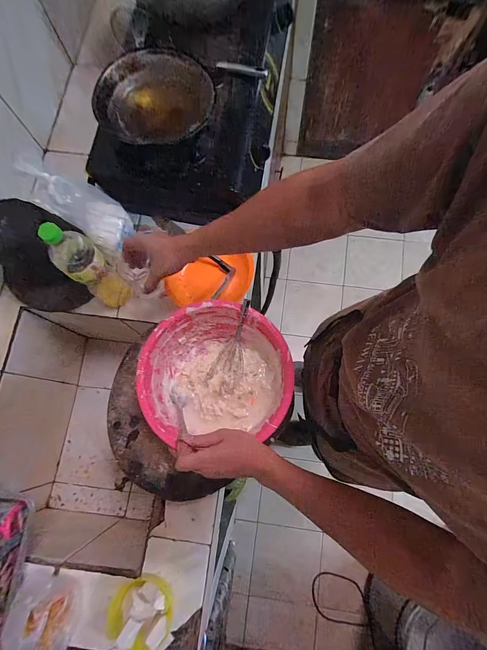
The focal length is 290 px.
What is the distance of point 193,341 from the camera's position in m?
0.590

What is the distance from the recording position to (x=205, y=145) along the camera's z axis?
0.667 metres

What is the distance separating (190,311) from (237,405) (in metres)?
0.195

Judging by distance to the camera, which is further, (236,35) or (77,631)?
(236,35)

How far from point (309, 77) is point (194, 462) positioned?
5.253ft

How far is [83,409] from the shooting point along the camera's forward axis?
907 millimetres

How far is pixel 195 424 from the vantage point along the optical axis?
52.6cm

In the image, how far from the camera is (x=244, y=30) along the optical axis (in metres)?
0.829

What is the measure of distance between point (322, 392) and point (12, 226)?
662 mm

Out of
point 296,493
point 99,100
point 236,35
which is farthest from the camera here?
point 236,35

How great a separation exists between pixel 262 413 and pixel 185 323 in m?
0.221

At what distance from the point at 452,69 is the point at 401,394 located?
1607 millimetres

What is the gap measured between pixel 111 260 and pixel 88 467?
62.5 centimetres

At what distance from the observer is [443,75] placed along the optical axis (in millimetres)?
1307

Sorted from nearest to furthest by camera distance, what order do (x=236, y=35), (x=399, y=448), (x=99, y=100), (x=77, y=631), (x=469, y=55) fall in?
(x=399, y=448) < (x=77, y=631) < (x=99, y=100) < (x=236, y=35) < (x=469, y=55)

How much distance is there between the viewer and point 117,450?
549 millimetres

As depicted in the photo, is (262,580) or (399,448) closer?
(399,448)

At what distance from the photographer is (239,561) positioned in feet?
3.728

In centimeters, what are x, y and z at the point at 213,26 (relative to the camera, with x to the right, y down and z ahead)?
(-6.6, -67.4, 78.1)

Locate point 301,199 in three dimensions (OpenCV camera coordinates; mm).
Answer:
(79, -157, 408)

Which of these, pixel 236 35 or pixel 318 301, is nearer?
pixel 236 35

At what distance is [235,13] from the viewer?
779 millimetres

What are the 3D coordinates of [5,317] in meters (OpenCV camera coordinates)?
(-0.557, -0.003, 0.706)
